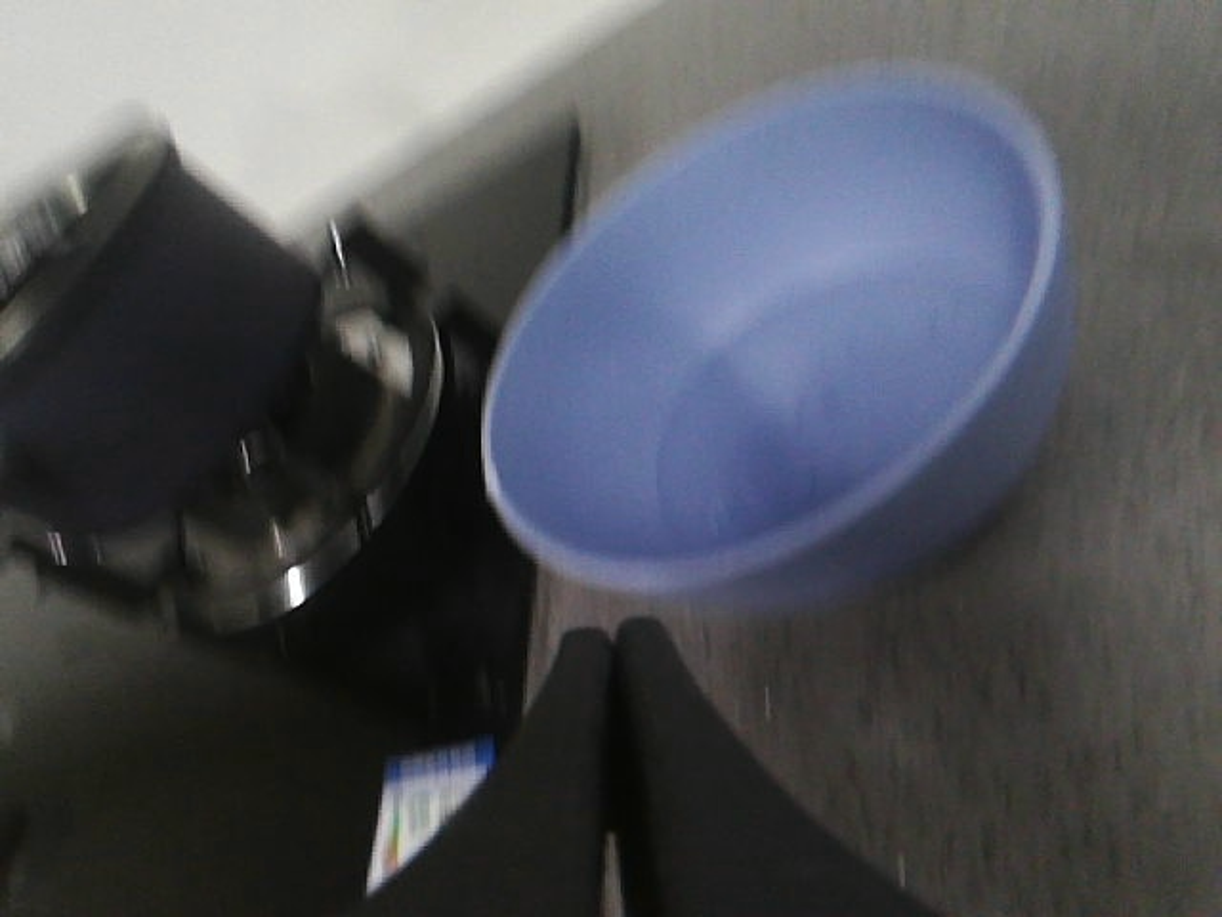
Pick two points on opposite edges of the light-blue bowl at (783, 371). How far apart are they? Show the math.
Physical size ≈ 14.2 cm
Edge pixels: (493, 372), (1072, 309)
Size in the image = sqrt((1072 - 493)^2 + (372 - 309)^2) = 582 px
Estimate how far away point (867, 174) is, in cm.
24.4
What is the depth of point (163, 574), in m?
0.438
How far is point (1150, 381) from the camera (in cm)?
22.1
